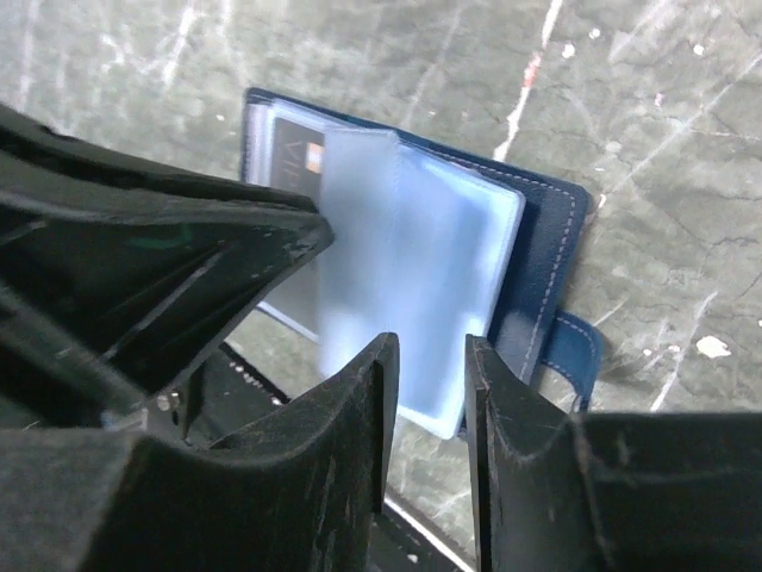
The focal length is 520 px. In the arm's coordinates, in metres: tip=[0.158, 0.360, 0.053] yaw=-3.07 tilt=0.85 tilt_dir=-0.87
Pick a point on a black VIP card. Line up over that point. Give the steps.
Black VIP card: at (295, 173)
Where the gripper would land: (482, 323)
Offset right in the picture ≈ -0.094 m
Offset up in the picture ≈ 0.049 m
Picture right, in the arm's axes = (cos(yaw), sin(yaw)) = (cos(-3.07), sin(-3.07)) = (-0.997, -0.072)
Picture up, in the arm's axes = (-sin(yaw), cos(yaw)) = (0.072, -0.997)
Move = offset right * picture right + offset up * picture up = -0.094 * (-0.997, -0.072) + 0.049 * (0.072, -0.997) = (0.097, -0.042) m
New position = tip + move = (0.158, 0.360) + (0.097, -0.042) = (0.255, 0.318) m
Length of the move = sqrt(0.097^2 + (-0.042)^2) = 0.106 m
Already lined up (within 0.02 m)? 0.106 >= 0.02, so no
